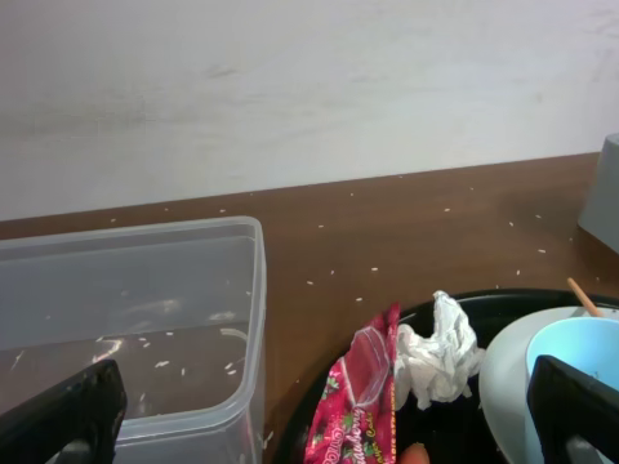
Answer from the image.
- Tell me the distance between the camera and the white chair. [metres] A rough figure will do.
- I don't see a white chair.
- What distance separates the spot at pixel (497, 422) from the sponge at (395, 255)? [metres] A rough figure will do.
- I can't tell, because I don't see any sponge.
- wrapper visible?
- Yes.
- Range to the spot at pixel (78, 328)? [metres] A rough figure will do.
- ~0.37 m.
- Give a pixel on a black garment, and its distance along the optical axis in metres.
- No black garment in view, so I can't say.
